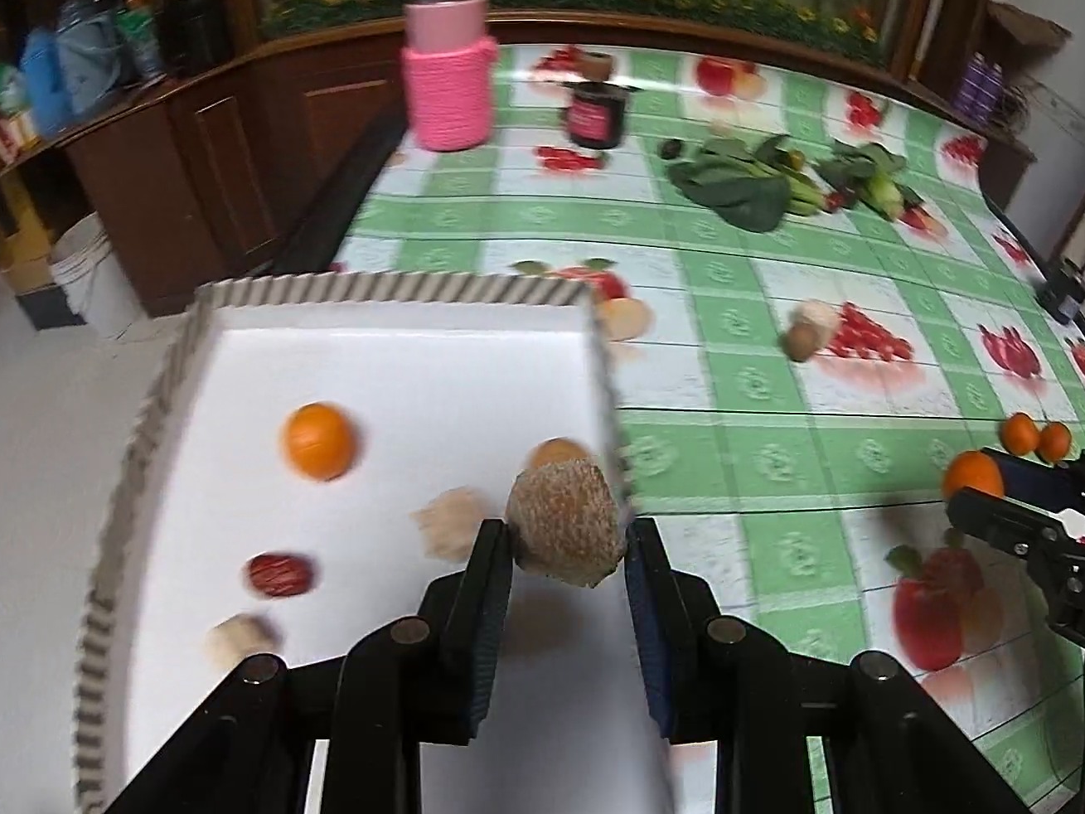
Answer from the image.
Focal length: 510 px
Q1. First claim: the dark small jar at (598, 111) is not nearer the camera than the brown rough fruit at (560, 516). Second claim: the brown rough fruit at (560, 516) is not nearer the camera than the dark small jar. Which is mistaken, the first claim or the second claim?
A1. The second claim.

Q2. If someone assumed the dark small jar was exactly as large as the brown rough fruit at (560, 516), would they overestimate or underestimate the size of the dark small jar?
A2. Underestimate.

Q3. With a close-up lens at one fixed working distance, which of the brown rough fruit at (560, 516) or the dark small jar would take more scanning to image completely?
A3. The dark small jar.

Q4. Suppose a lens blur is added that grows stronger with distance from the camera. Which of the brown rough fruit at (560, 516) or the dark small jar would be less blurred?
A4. The brown rough fruit.

